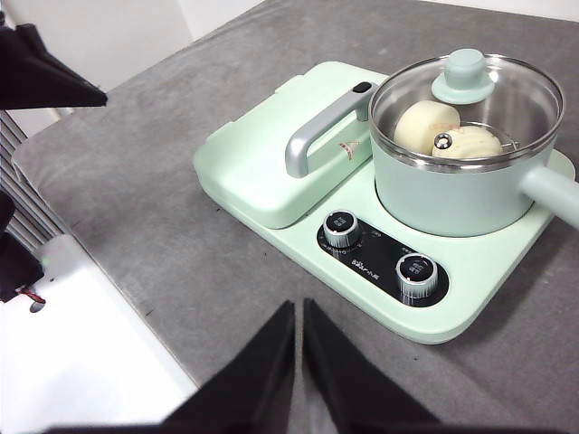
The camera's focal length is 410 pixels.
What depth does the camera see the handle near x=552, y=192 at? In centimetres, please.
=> About 31.2 cm
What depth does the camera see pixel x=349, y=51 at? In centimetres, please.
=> About 75.7 cm
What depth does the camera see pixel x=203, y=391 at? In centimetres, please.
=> About 7.6 cm
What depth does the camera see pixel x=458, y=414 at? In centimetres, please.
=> About 32.5 cm
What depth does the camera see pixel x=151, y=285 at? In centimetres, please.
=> About 47.9 cm
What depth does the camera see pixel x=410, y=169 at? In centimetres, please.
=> About 33.7 cm
